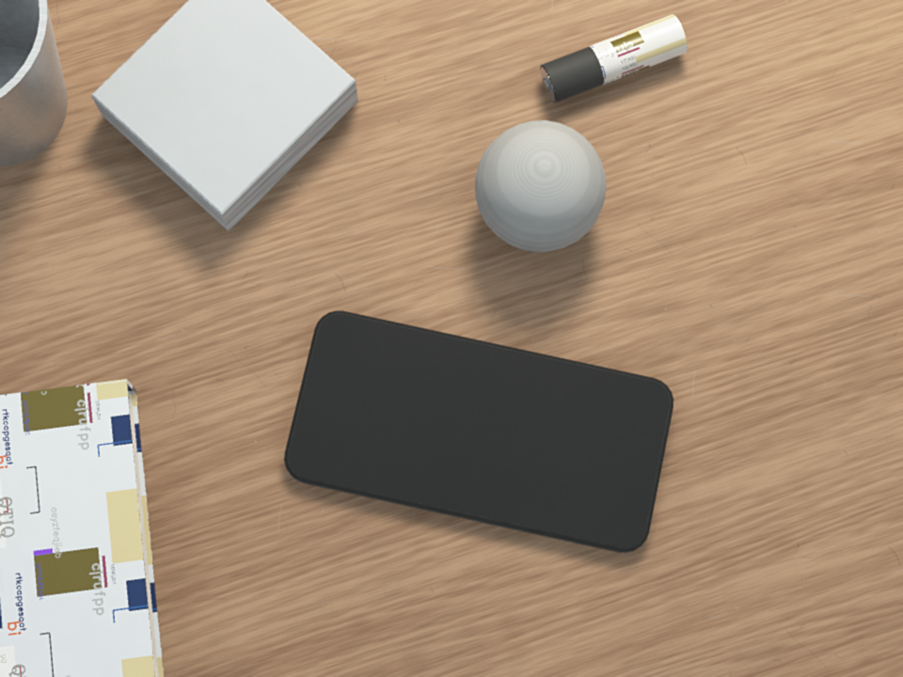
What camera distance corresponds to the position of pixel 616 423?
0.739 m

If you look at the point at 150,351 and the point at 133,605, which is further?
the point at 150,351

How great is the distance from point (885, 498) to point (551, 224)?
0.189m

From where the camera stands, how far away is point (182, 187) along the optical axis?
2.506 ft

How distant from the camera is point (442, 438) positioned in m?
0.737

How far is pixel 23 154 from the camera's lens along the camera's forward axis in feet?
2.488

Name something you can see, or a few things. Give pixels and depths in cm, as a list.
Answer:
- box [227,101]: 74.8 cm
- battery [613,58]: 76.4 cm

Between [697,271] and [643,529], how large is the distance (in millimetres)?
120

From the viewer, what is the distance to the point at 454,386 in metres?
0.742

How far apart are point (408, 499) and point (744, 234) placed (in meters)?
0.192

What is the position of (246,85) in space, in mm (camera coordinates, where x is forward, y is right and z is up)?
(750, -90, 111)

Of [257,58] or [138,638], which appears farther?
[257,58]

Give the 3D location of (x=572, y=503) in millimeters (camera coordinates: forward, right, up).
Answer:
(731, 52, -71)

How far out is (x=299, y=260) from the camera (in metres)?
0.761

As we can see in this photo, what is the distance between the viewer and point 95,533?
2.330ft

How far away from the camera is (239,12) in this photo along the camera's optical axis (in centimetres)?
75.7

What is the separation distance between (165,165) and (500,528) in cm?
21.6
